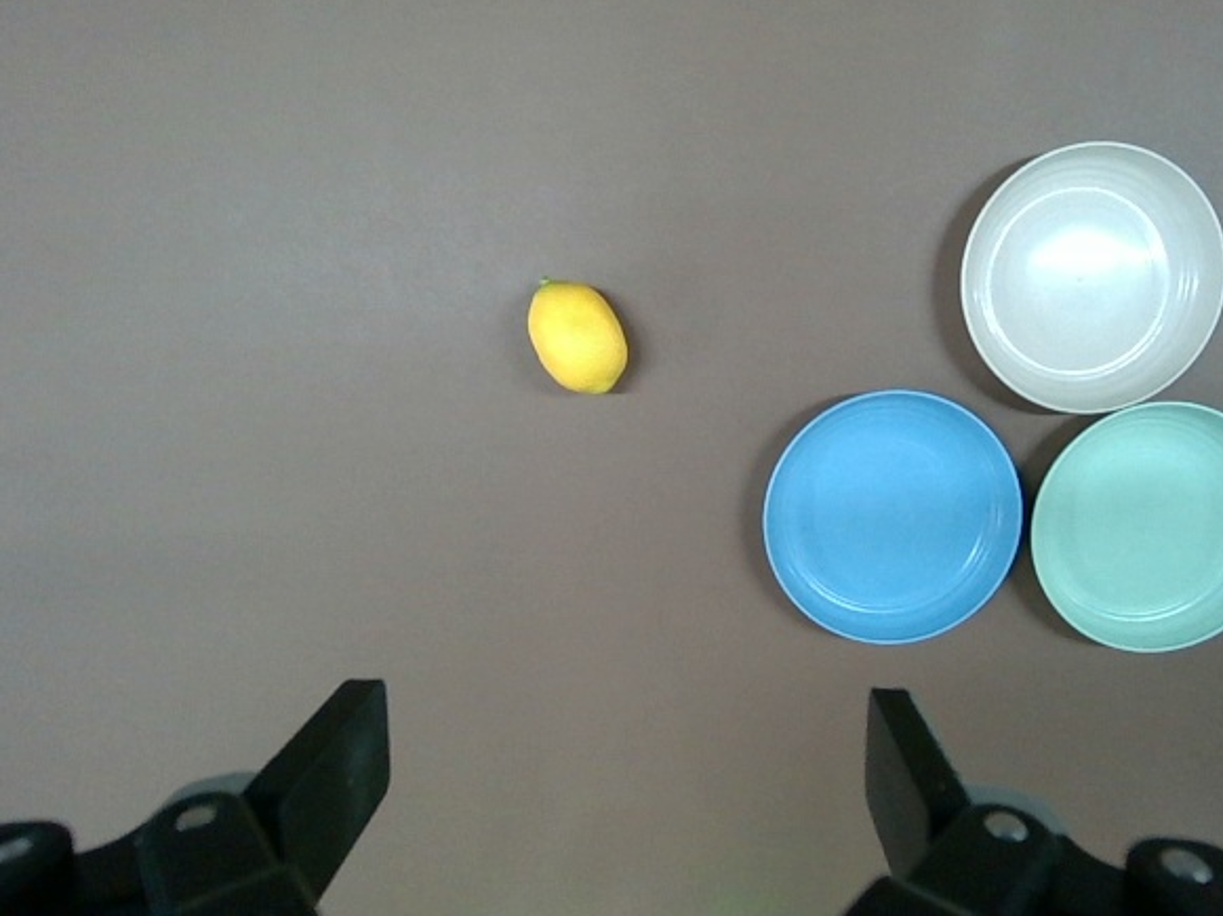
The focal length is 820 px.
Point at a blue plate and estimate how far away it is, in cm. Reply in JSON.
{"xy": [893, 516], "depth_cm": 64.0}
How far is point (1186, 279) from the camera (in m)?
0.608
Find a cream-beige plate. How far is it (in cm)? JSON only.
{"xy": [1097, 274], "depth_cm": 61.4}
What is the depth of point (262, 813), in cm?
11.2
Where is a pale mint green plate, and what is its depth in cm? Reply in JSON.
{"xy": [1158, 527], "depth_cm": 64.1}
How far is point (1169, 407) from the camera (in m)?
0.616
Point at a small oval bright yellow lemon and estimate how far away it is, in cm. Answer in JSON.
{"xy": [575, 337], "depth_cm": 56.9}
